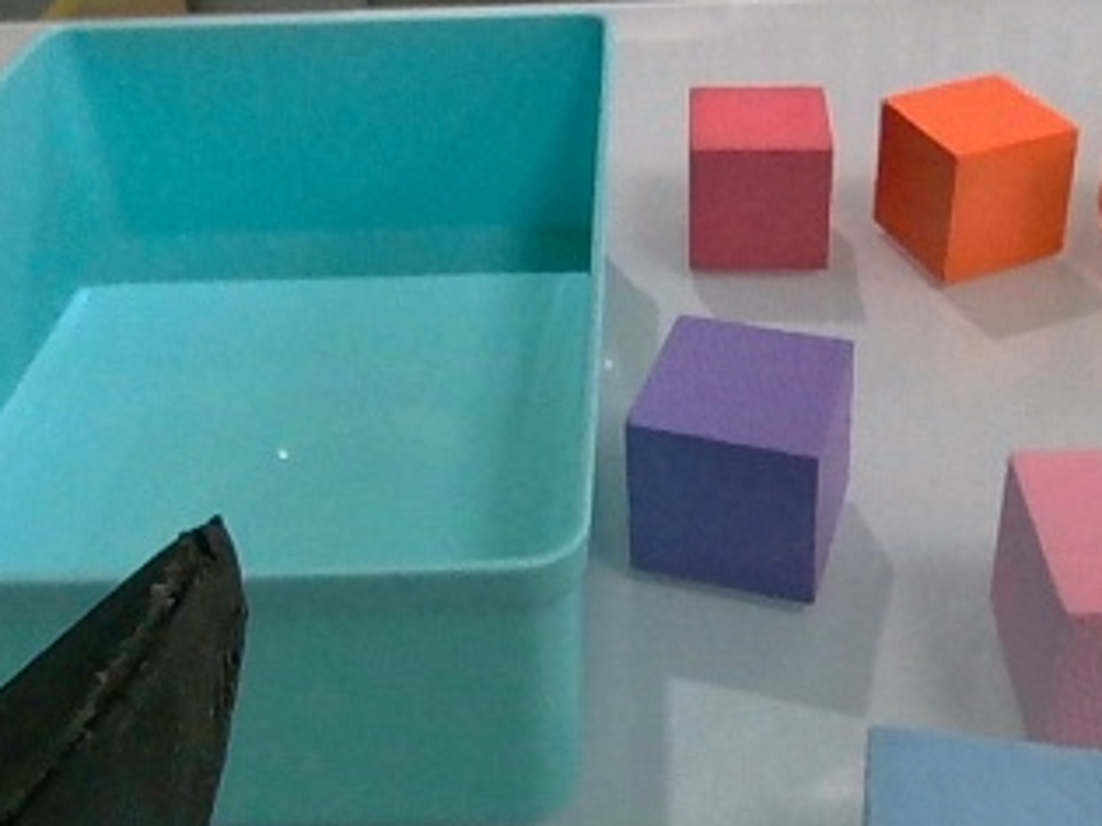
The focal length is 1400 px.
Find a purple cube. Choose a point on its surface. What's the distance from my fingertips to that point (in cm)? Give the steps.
Where the fingertips would meet: at (768, 506), depth: about 10.2 cm
Purple cube: at (736, 428), depth: about 40.5 cm
Forward = object depth - fingertip depth = 40.5 - 10.2 = 30.3 cm
Right of the fingertips: about 1.7 cm
Down from the fingertips: about 4.1 cm
Straight-line distance = sqrt(forward^2 + right^2 + down^2) = sqrt(30.3^2 + 1.7^2 + 4.1^2) = 30.6 cm
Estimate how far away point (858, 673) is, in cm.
40.8
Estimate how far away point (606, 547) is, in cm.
45.2
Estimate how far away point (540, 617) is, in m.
0.314
